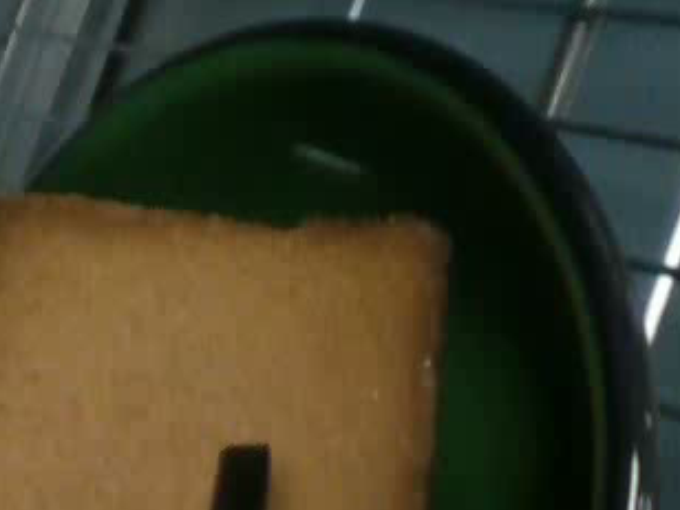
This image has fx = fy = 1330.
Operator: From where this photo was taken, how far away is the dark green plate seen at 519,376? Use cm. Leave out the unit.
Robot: 23.3
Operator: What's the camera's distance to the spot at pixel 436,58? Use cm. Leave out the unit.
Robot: 21.8
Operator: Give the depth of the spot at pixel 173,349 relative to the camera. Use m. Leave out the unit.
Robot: 0.243
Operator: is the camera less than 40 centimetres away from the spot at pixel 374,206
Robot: yes
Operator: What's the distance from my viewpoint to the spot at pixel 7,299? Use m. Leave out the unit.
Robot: 0.249
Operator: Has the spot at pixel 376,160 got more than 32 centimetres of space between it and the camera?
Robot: no
